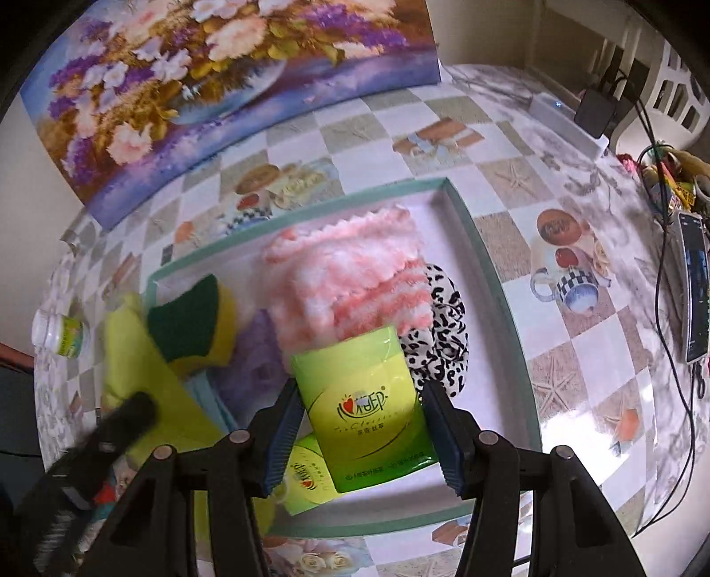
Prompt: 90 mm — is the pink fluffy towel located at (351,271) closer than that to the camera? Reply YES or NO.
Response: NO

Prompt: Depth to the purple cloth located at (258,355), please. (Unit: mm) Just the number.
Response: 177

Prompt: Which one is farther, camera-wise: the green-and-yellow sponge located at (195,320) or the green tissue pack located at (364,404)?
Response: green-and-yellow sponge

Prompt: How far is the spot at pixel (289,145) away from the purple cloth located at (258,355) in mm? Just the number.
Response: 243

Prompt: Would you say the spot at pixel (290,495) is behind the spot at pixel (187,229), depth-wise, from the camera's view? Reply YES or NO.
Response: NO

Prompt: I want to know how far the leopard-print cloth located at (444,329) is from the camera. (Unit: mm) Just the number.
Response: 155

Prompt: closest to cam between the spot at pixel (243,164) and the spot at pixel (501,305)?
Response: spot at pixel (501,305)

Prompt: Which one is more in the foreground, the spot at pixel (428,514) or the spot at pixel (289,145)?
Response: spot at pixel (428,514)

